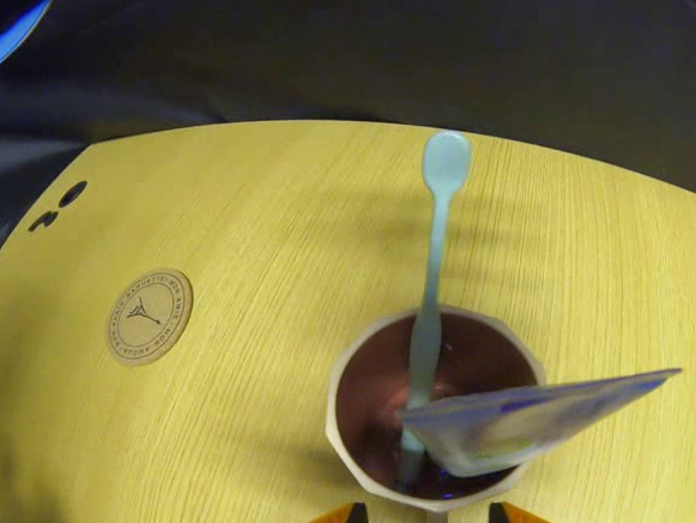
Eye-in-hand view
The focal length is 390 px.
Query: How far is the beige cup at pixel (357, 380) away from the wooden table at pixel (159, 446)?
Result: 185 mm
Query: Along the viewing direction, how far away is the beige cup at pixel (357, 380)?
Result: 140 mm
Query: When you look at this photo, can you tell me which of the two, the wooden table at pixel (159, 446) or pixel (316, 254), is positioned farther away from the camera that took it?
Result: pixel (316, 254)
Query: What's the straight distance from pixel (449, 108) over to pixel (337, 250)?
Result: 195 mm
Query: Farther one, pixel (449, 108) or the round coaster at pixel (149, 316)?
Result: pixel (449, 108)
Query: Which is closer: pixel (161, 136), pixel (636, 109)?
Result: pixel (636, 109)
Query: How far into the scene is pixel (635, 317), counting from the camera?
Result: 213 mm
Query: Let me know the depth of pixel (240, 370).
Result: 246 mm
